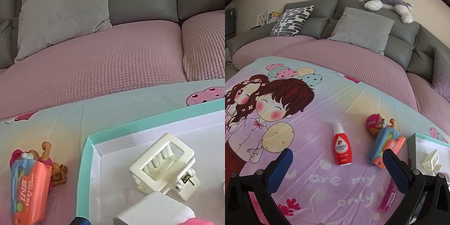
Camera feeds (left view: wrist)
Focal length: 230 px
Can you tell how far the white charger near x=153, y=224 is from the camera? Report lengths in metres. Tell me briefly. From the viewpoint of this photo, the white charger near x=153, y=224 is 0.130 metres away.
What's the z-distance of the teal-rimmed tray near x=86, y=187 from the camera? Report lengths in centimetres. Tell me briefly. Looking through the camera, the teal-rimmed tray near x=86, y=187 is about 20.3 centimetres away.
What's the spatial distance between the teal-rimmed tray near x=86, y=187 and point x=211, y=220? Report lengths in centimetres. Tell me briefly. Going straight from the teal-rimmed tray near x=86, y=187 to point x=211, y=220 covers 11.4 centimetres.
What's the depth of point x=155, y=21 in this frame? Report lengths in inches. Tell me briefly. From the viewpoint of this photo, point x=155, y=21 is 32.0 inches away.
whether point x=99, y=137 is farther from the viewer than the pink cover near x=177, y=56 Nope.
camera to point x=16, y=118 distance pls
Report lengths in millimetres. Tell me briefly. Along the camera's viewing axis, point x=16, y=118 is 435 millimetres out.
